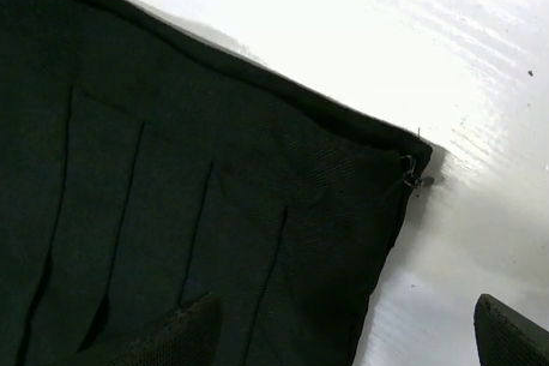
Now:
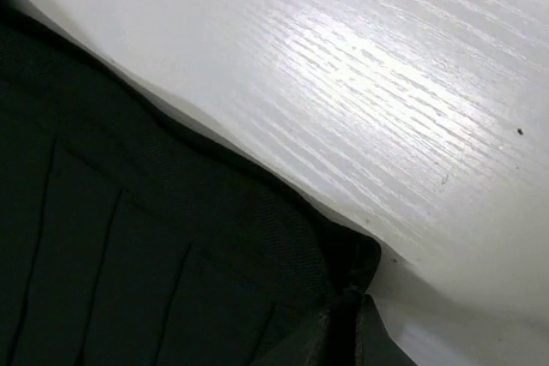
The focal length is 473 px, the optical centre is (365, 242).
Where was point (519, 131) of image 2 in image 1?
[530, 73]
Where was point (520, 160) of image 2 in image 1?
[531, 98]
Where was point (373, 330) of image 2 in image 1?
on the gripper
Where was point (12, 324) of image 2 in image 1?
[35, 288]
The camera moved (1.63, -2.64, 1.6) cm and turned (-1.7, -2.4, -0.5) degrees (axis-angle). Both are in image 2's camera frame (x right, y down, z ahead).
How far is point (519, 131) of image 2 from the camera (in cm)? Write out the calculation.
Same point in image 1: (530, 73)
Lens distortion: small
Corrected for the turn = (530, 73) rotated by (1.7, 2.4, 0.5) degrees = (556, 56)
Disparity in y = 56 - 131 = -75 px
Pixels from centre = 56 - 242 = -186 px
Depth = (focal length · move down - pixels from centre · move ahead) / disparity = (473 · (-2.64) - (-186) · 1.6) / (-75) = (-1248.72 - (-297.6)) / (-75) = -951.12 / (-75) = 12.7 cm
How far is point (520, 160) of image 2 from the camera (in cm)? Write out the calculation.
Same point in image 1: (531, 98)
Lens distortion: small
Corrected for the turn = (531, 98) rotated by (1.7, 2.4, 0.5) degrees = (557, 82)
Disparity in y = 82 - 160 = -78 px
Pixels from centre = 82 - 242 = -160 px
Depth = (focal length · move down - pixels from centre · move ahead) / disparity = (473 · (-2.64) - (-160) · 1.6) / (-78) = (-1248.72 - (-256)) / (-78) = -992.72 / (-78) = 12.7 cm
